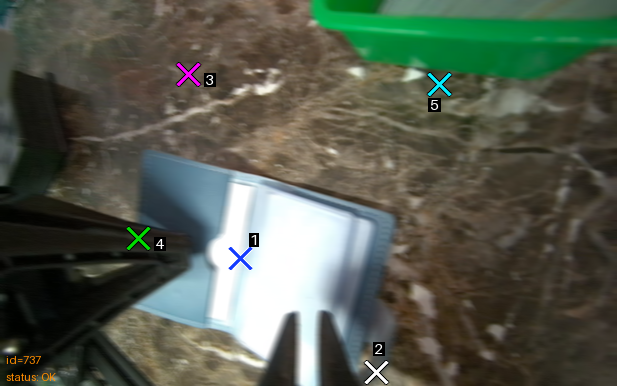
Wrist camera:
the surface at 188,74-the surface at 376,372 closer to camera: the surface at 376,372
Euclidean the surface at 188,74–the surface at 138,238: 12.8 cm
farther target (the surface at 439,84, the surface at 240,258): the surface at 240,258
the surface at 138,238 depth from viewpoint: 11.0 cm
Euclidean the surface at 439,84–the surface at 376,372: 12.4 cm
